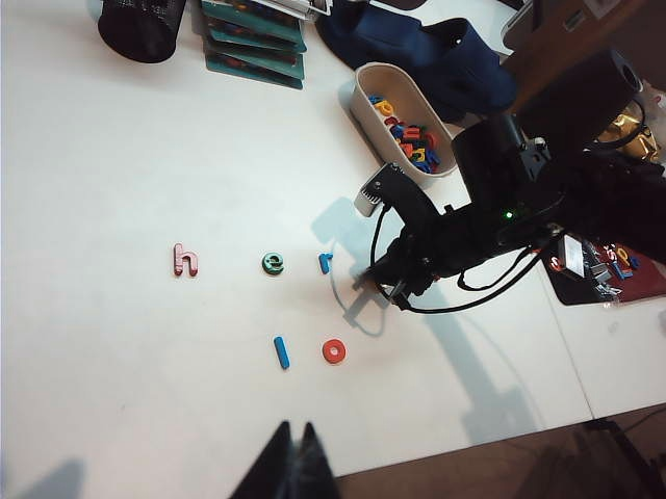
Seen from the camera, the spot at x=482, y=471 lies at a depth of 1.37 meters.
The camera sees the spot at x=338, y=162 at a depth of 0.62 meters.
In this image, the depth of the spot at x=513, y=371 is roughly 0.59 meters.
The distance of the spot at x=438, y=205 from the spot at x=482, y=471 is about 1.03 meters.
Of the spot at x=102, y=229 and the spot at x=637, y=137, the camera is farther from the spot at x=637, y=137.
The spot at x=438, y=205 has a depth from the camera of 0.67 meters.
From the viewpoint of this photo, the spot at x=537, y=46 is 0.74 meters away.
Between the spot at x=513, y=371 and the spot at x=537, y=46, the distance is 0.50 meters.
